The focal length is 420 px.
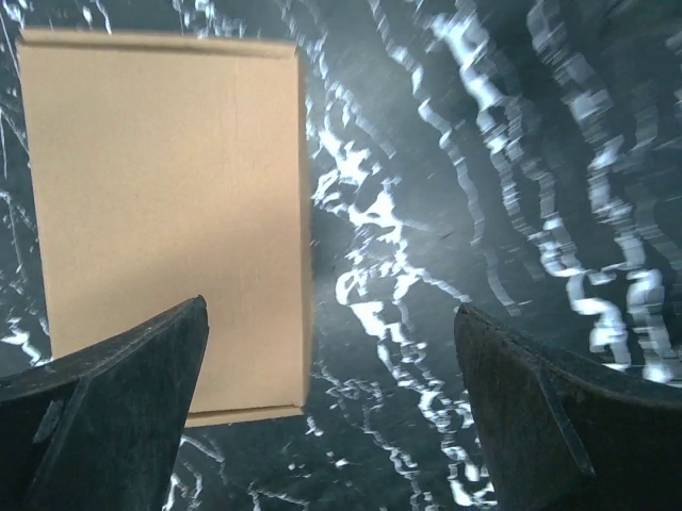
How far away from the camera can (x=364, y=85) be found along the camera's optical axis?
0.252 m

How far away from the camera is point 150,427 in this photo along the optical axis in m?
0.104

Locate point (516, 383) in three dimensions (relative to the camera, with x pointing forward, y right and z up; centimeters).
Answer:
(9.7, 4.3, -2.9)

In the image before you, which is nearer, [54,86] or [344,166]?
[54,86]

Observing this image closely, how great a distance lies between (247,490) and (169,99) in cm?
24.8

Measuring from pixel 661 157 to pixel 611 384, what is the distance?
30.1 centimetres

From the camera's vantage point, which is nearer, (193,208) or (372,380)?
(193,208)

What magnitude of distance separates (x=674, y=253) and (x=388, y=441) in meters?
0.253

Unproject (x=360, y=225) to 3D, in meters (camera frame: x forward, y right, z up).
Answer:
(0.265, 0.017, 0.021)

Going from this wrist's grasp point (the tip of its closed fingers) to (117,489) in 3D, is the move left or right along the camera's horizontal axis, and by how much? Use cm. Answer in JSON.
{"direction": "left", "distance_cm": 4.4}

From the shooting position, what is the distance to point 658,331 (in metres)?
0.316

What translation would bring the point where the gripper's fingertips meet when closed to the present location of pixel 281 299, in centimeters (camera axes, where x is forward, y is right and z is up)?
(8.1, -2.6, -0.4)

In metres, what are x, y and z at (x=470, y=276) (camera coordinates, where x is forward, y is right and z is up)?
(0.283, 0.093, -0.012)

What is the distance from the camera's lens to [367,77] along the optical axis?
251 millimetres

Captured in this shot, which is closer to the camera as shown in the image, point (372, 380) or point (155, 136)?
point (155, 136)

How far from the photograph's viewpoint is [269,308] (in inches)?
9.06

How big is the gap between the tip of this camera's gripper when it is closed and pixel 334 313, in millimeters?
123

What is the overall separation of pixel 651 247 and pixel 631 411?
0.312 metres

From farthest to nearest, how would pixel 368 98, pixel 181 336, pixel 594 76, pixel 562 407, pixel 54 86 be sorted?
1. pixel 594 76
2. pixel 368 98
3. pixel 54 86
4. pixel 181 336
5. pixel 562 407

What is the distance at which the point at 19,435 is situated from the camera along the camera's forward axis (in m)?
0.061

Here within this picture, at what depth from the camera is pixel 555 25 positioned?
0.872 ft

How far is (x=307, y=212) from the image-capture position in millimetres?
257

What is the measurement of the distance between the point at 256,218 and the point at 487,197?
0.154 metres

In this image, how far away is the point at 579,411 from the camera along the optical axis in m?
0.072

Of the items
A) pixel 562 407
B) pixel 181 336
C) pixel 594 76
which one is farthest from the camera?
pixel 594 76

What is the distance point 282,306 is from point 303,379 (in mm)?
46

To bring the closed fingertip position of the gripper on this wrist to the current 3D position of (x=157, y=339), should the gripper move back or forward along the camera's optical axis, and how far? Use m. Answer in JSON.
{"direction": "back", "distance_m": 0.042}
